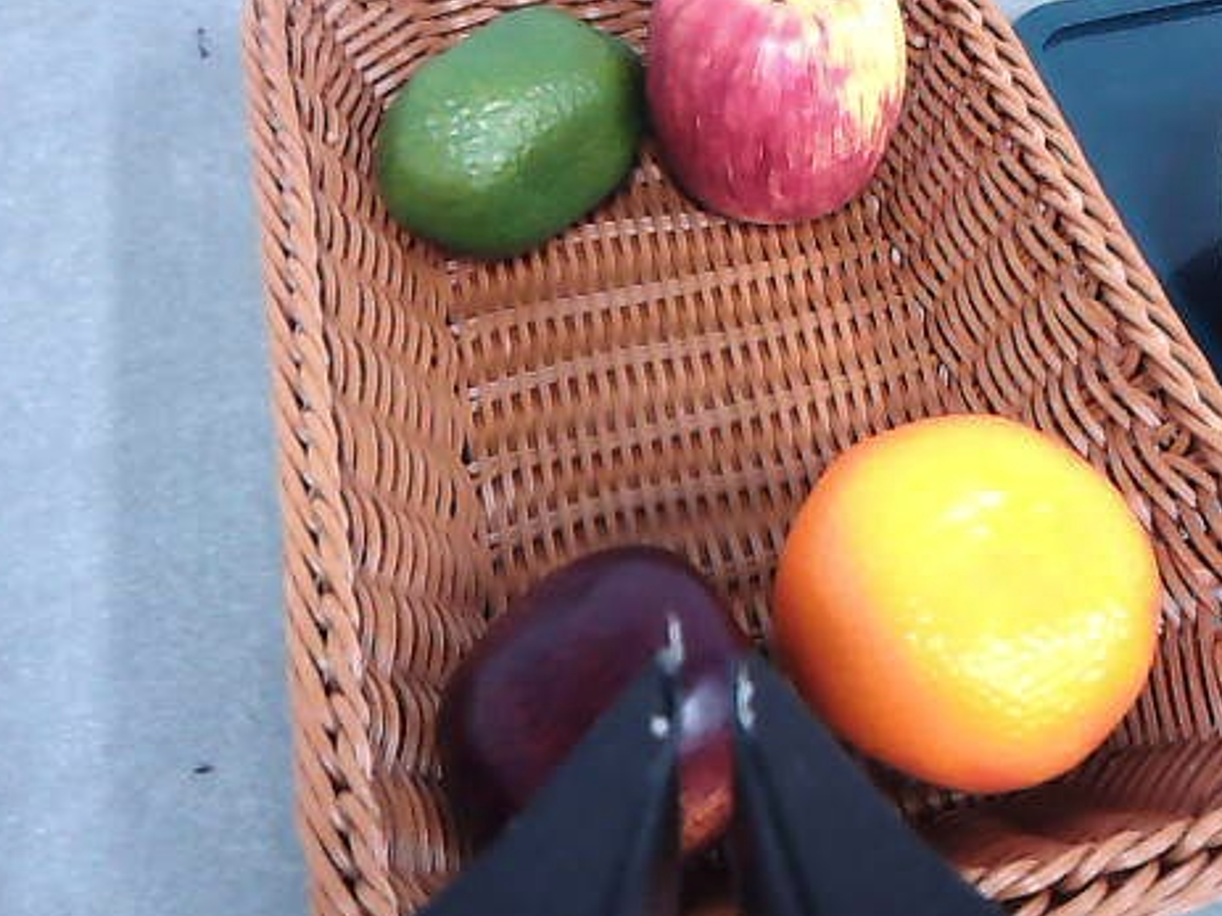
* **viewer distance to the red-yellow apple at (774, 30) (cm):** 29.7
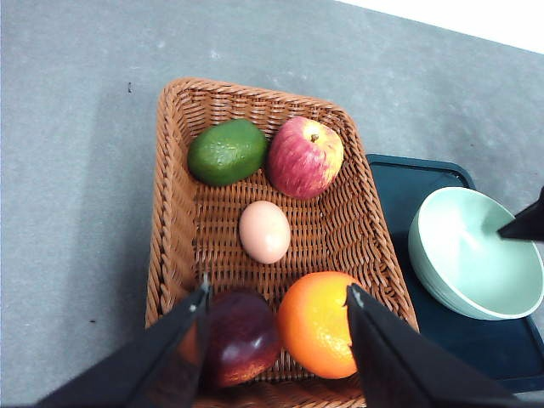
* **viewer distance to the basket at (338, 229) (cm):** 37.4
